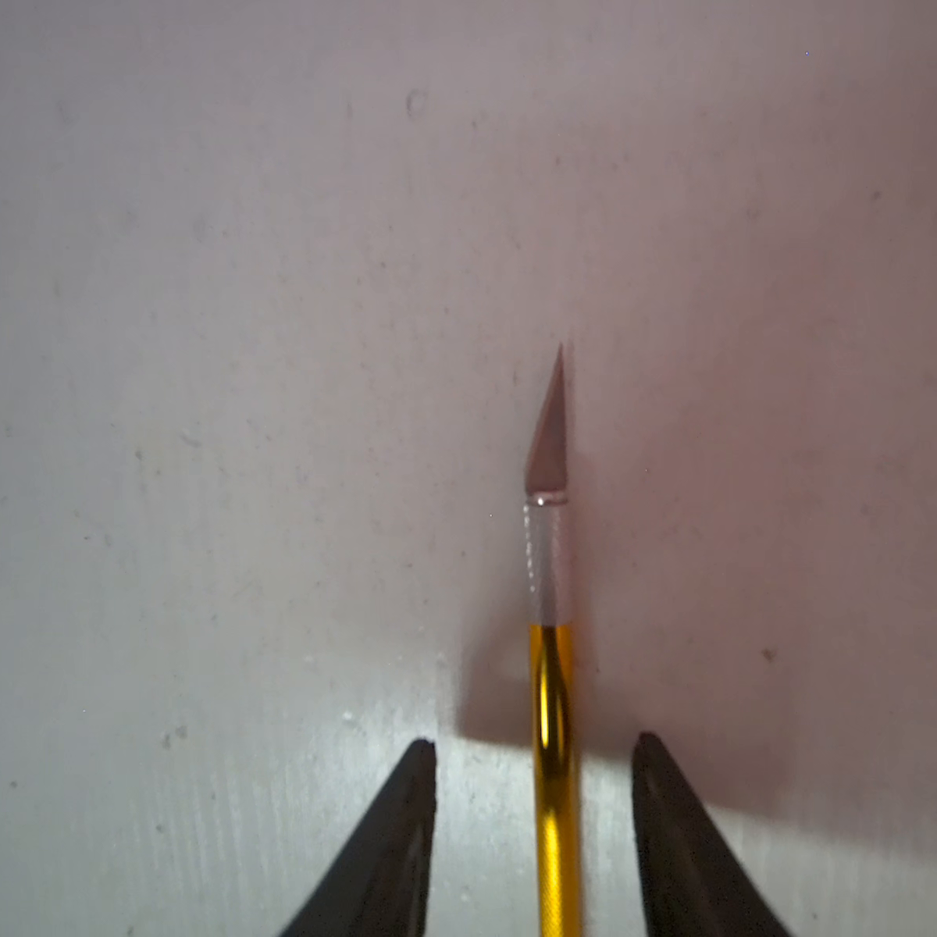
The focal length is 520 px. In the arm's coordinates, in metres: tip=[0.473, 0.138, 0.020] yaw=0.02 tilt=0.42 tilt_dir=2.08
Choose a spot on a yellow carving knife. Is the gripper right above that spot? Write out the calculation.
Yellow carving knife: pixel (552, 648)
Going straight down, the gripper lands at: (544, 756)
Offset right in the image ≈ 0.000 m
Offset up in the image ≈ 0.019 m
Image right, in the arm's axes = (cos(yaw), sin(yaw)) = (cos(0.02), sin(0.02)) = (1.000, 0.020)
Image up, in the arm's axes = (-sin(yaw), cos(yaw)) = (-0.020, 1.000)
Move = offset right × image right + offset up × image up = 0.000 × (1.000, 0.020) + 0.019 × (-0.020, 1.000) = (0.000, 0.019) m
New position = tip + move = (0.473, 0.138) + (0.000, 0.019) = (0.473, 0.157) m
Distance to move = √(0.000² + 0.019²) = 0.019 m
Lined up (within 0.02 m)? 0.019 < 0.02, so yes
